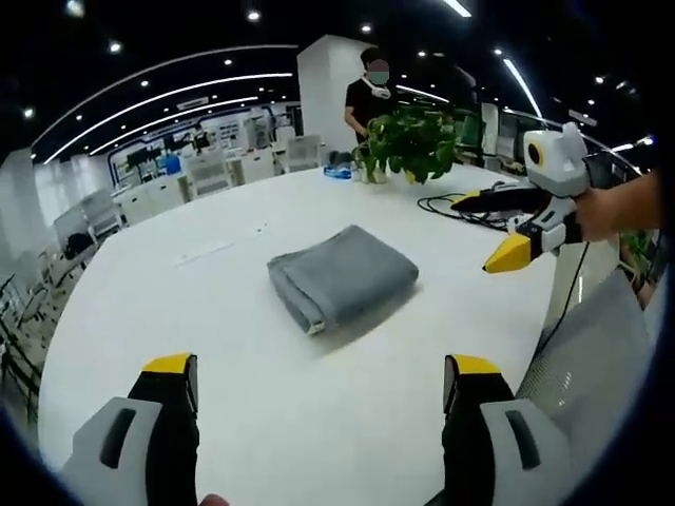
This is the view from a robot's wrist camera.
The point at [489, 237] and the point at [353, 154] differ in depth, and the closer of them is the point at [489, 237].
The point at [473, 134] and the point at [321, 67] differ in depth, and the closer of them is the point at [473, 134].
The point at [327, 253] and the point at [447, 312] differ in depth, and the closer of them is the point at [447, 312].
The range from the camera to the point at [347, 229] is 413 millimeters.
